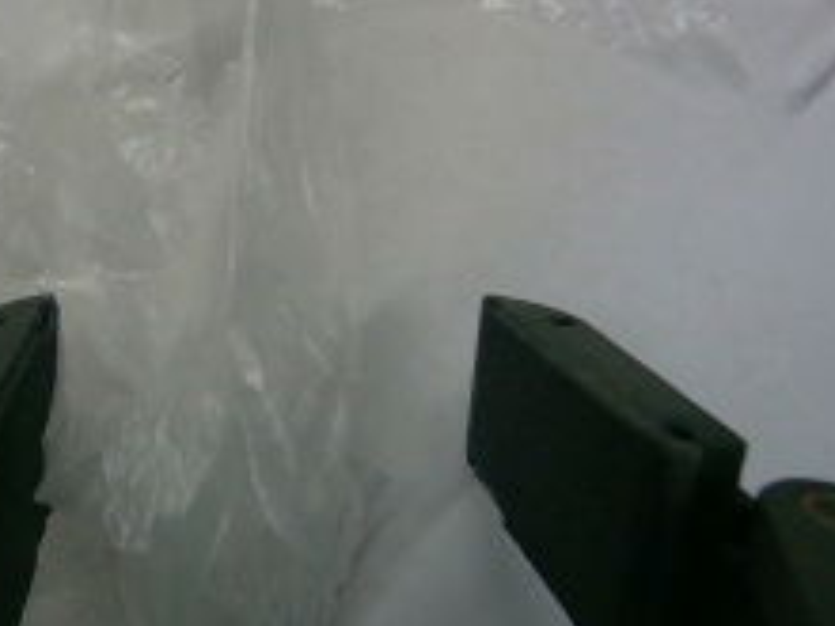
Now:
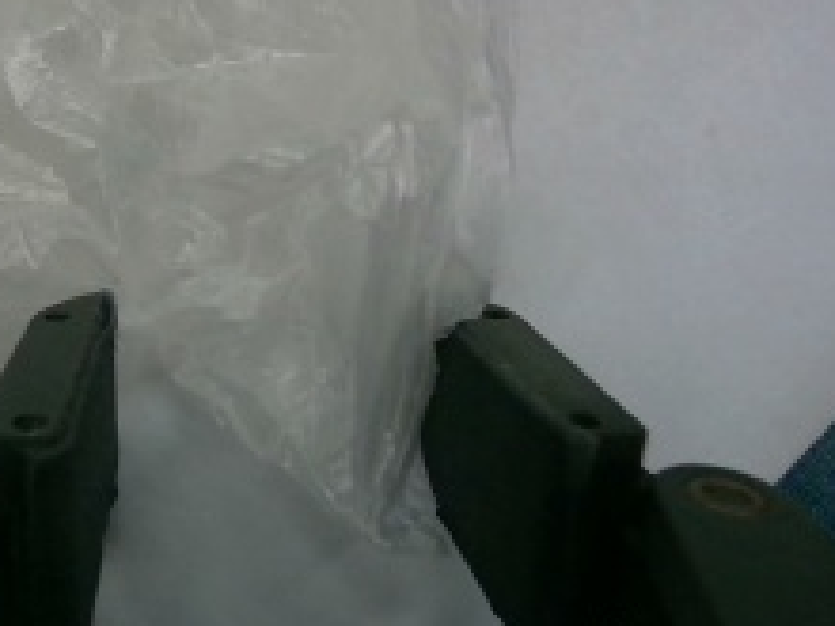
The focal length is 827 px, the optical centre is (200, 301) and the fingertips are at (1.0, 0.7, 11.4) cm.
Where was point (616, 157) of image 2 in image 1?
[615, 316]
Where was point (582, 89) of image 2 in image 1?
[573, 246]
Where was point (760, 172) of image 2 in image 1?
[769, 322]
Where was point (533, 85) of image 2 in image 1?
[521, 245]
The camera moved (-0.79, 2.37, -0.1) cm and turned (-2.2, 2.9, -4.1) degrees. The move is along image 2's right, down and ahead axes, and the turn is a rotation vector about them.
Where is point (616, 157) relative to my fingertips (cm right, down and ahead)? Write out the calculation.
Match in image 1: (615, 316)
Lens distortion: small
Without the rotation = (615, 316) rotated by (2.2, -2.9, 4.1) degrees = (563, 312)
Shift in y = 312 - 157 = 155 px
Pixels from centre = 312 - 301 = 11 px
Depth = (focal length × move down - pixels from centre × move ahead) / shift = (827 × 2.37 - 11 × (-0.1)) / 155 = (1959.99 - (-1.1)) / 155 = 1961.09 / 155 = 12.7 cm
Right of the camera = (x - centre x) × depth / focal length = (616 - 200) × 12.7 / 827 = 6.4 cm
Down from the camera = (y - centre y) × depth / focal length = (157 - 301) × 12.7 / 827 = -2.2 cm
Offset = (right, down, depth) - fingertips = (6.4, -2.2, 12.7) - (1.0, 0.7, 11.4) = (5.4, -2.9, 1.3) cm
Between the fingers? no
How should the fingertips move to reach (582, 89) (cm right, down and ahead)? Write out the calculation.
Match in image 1: (573, 246)
Lens distortion: small
Without the rotation = (573, 246) rotated by (2.2, -2.9, 4.1) degrees = (529, 240)
Shift in y = 240 - 89 = 151 px
Pixels from centre = 240 - 301 = -61 px
Depth = (focal length × move down - pixels from centre × move ahead) / shift = (827 × 2.37 - (-61) × (-0.1)) / 151 = (1959.99 - 6.1) / 151 = 1953.89 / 151 = 12.9 cm
Right of the camera = (x - centre x) × depth / focal length = (582 - 200) × 12.9 / 827 = 6.0 cm
Down from the camera = (y - centre y) × depth / focal length = (89 - 301) × 12.9 / 827 = -3.3 cm
Offset = (right, down, depth) - fingertips = (6.0, -3.3, 12.9) - (1.0, 0.7, 11.4) = (5.0, -4.0, 1.5) cm
Between the fingers? no
